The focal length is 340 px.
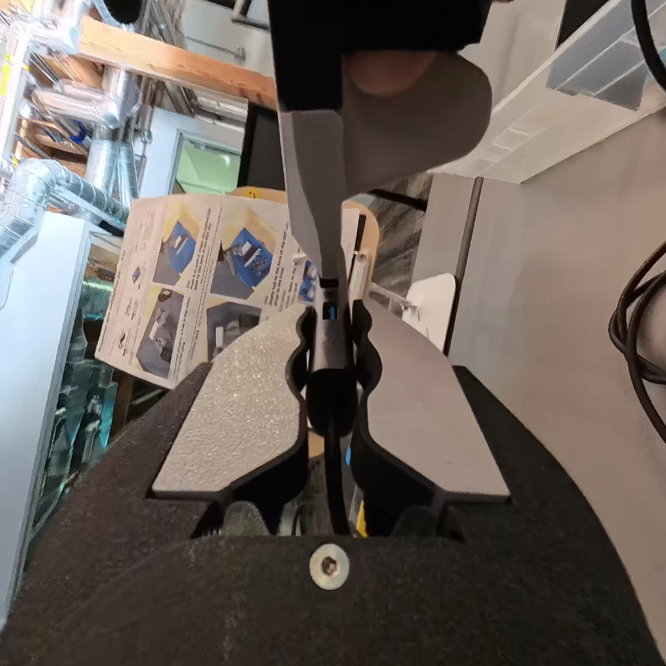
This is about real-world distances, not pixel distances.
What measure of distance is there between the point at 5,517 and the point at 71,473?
1.362 metres

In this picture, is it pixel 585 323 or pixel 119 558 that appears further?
pixel 585 323

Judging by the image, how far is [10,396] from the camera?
2.408 meters

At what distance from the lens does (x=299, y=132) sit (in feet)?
0.273

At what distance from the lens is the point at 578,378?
25.3cm

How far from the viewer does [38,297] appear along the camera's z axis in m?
2.421

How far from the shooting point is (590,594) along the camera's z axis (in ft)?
0.167

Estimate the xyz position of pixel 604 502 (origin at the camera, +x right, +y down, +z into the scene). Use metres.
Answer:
(0.175, 0.108, 0.220)

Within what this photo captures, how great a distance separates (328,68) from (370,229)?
369mm

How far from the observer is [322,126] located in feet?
0.271

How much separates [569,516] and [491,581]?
0.074ft

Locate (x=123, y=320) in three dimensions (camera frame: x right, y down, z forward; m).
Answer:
(-0.338, -0.022, 0.551)

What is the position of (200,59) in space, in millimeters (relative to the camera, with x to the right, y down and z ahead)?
(-1001, -2082, 2540)

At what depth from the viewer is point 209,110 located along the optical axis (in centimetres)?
423.9

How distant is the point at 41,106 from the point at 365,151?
3.809 meters

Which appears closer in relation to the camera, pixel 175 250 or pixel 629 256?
pixel 629 256

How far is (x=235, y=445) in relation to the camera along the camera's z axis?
0.072 m

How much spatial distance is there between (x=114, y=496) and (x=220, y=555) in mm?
26

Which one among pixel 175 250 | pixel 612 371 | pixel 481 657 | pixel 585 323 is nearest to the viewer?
pixel 481 657

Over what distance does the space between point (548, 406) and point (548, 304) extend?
88 mm

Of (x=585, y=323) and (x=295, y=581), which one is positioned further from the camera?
(x=585, y=323)

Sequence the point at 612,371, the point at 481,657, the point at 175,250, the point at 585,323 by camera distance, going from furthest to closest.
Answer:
the point at 175,250 > the point at 585,323 > the point at 612,371 > the point at 481,657

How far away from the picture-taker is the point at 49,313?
7.991 feet
